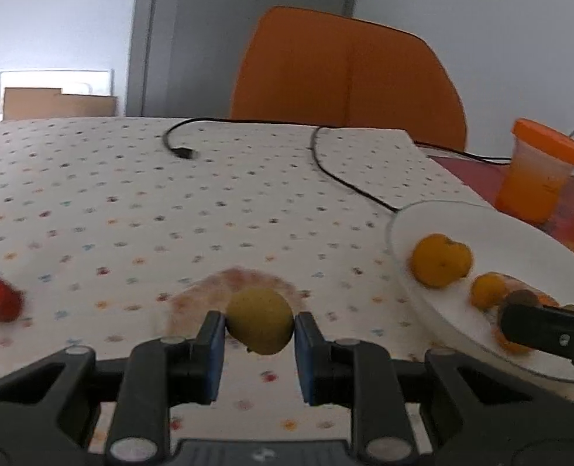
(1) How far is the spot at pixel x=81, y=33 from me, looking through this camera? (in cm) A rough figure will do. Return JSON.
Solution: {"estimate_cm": 137}
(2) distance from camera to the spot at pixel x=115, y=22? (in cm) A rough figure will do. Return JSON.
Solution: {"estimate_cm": 139}
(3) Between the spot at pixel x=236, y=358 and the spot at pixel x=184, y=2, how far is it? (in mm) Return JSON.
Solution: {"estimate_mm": 1554}
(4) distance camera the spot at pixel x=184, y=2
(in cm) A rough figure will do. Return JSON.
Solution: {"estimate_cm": 142}
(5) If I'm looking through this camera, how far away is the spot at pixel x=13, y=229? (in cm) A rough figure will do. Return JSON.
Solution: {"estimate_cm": 27}
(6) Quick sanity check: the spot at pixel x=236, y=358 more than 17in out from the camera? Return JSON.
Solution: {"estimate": false}
